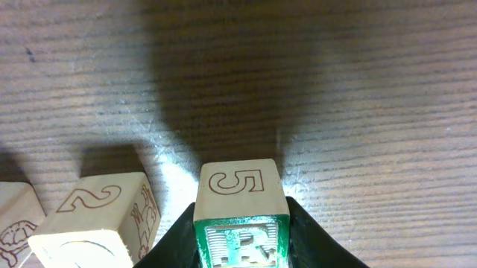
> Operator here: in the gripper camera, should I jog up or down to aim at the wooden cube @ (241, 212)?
Up
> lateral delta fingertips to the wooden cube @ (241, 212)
0.2 cm right
